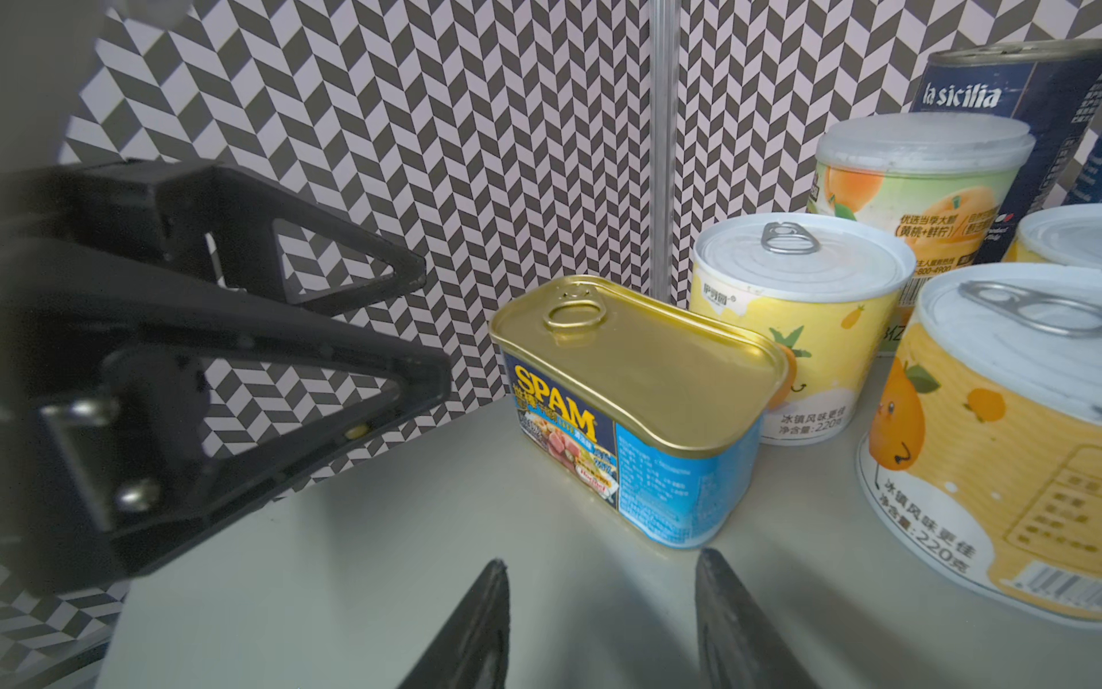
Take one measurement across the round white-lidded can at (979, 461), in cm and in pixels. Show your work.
Real size: about 9.5 cm
Edge pixels: (979, 266), (979, 592)
Size in the image = 592 - 266 = 326 px
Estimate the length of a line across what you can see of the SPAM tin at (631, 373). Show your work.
Real size: about 7.2 cm
Edge pixels: (586, 484), (661, 303)
Size in the image = sqrt((661 - 586)^2 + (484 - 303)^2) = 196 px
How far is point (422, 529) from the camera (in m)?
0.142
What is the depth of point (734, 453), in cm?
10.4
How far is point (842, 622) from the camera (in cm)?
10.7
